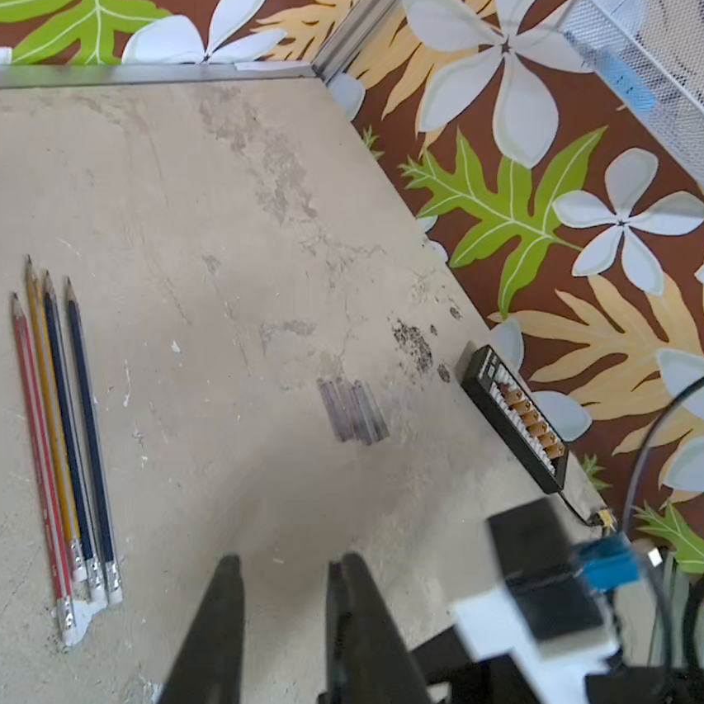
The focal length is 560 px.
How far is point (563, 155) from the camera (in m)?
0.65
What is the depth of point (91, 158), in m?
0.44
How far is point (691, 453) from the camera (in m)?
0.64
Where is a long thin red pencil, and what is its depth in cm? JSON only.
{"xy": [21, 318], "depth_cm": 34.1}
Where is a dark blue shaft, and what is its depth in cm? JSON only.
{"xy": [75, 326], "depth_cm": 35.9}
